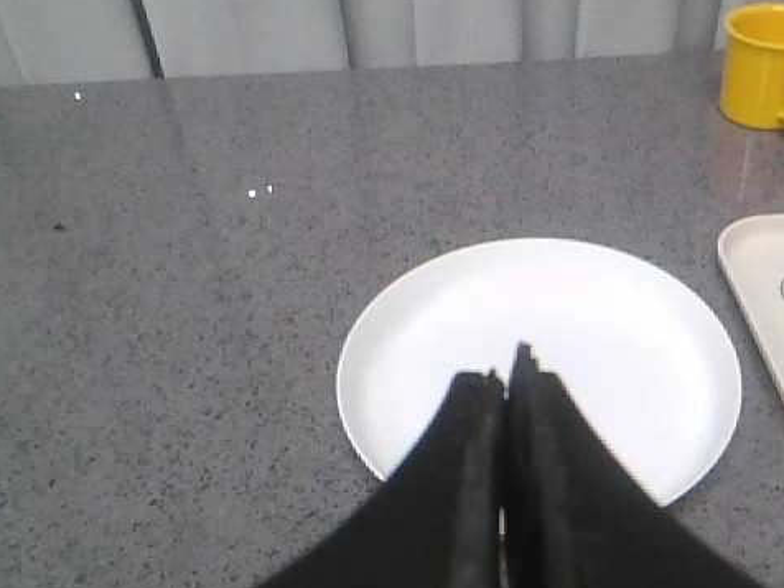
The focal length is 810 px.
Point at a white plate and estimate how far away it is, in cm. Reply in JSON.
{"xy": [643, 354], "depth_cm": 40.7}
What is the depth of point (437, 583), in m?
0.07
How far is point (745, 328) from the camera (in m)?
0.42
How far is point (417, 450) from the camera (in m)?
0.10
